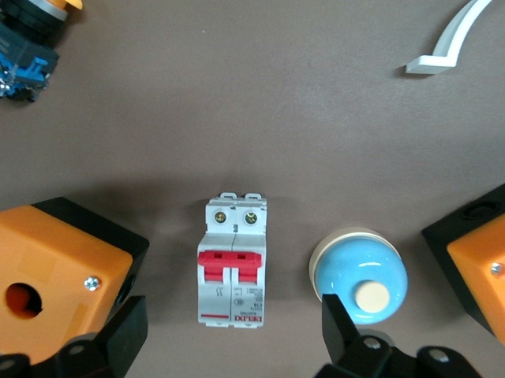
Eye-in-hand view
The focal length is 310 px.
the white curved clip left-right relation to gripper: right
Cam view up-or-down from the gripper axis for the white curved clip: up
